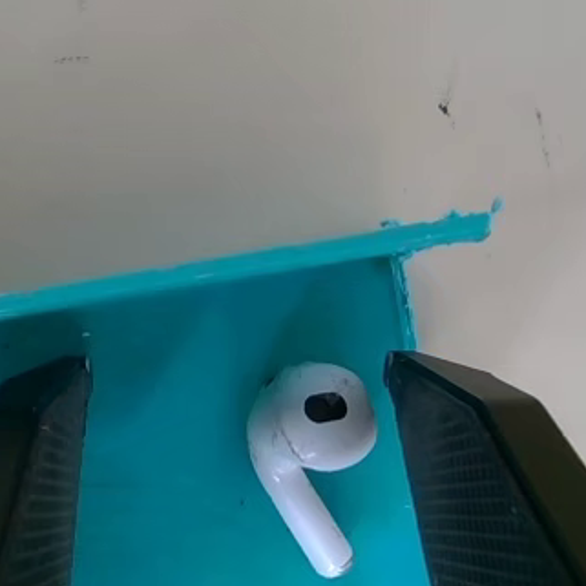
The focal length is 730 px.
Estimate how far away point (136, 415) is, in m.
0.106
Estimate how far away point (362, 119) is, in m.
0.115
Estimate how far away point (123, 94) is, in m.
0.110
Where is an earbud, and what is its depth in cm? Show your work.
Pixel: (313, 420)
Endpoints: (312, 364), (312, 565)
Span in the image = 565 - 364 = 201 px
Actual span ≈ 2.9 cm
Depth = focal length * actual span / span in the image = 730 * 2.9 / 201 = 10.5 cm
